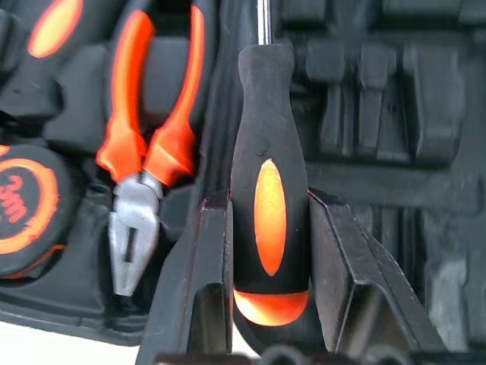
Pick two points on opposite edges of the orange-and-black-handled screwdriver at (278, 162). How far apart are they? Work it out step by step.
Physical size ≈ 2.0 cm
Edges: (233, 163), (304, 162)
Size in pixels = √((304 - 233)² + (163 - 162)²) = 71 px
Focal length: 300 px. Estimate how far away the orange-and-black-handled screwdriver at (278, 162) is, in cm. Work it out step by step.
Distance = focal length · physical size / size in pixels = 300 · 2.0 / 71 = 8.5 cm
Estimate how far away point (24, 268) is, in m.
0.111
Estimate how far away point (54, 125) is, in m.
0.131
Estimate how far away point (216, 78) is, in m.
0.124
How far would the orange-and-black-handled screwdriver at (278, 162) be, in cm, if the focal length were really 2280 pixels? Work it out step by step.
Distance = focal length · physical size / size in pixels = 2280 · 2.0 / 71 = 64.2 cm
